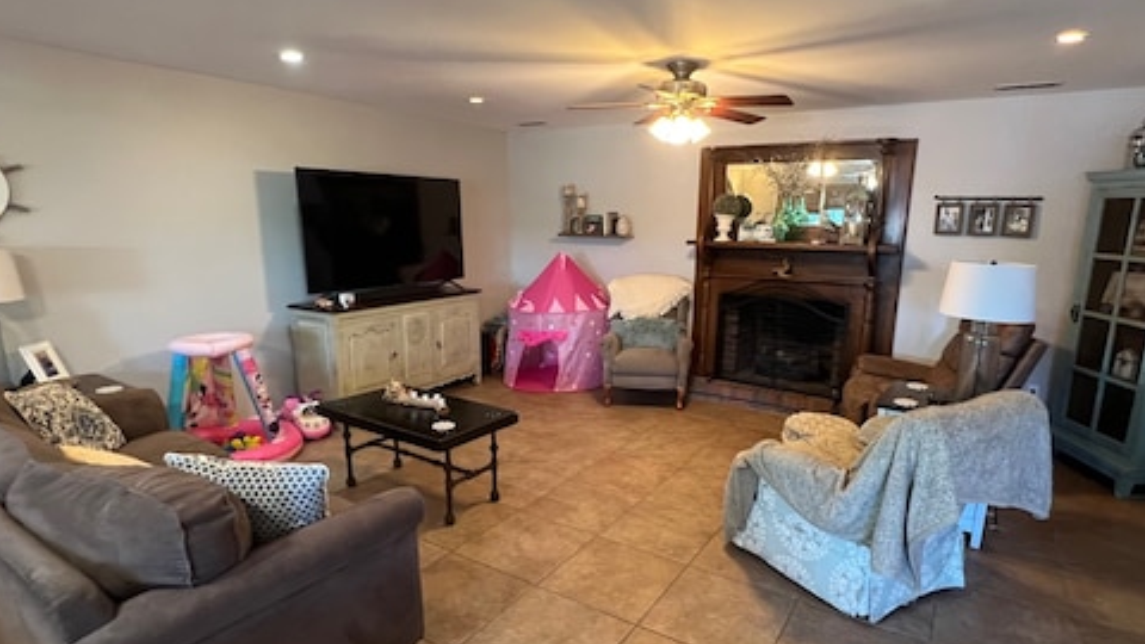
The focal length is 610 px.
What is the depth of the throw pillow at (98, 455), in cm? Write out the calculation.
Edges: (60, 449), (150, 464)
Real size ≈ 31.1 cm
Size in the image = √((150 − 60)² + (464 − 449)²) = 91 px
Distance from the camera = focal length × real size ÷ size in the image = 610 × 31.1 ÷ 91 = 208.5 cm
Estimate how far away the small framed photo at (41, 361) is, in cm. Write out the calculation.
Edges: (24, 375), (66, 365)
Real size ≈ 22.9 cm
Size in the image = √((66 − 24)² + (375 − 365)²) = 43 px
Distance from the camera = focal length × real size ÷ size in the image = 610 × 22.9 ÷ 43 = 324.9 cm
